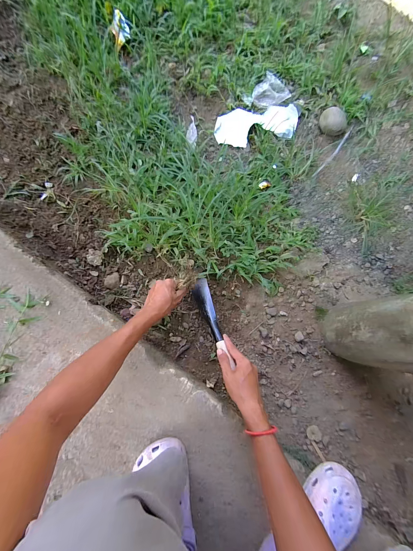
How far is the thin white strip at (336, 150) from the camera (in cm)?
76.1
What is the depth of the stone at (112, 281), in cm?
59.5
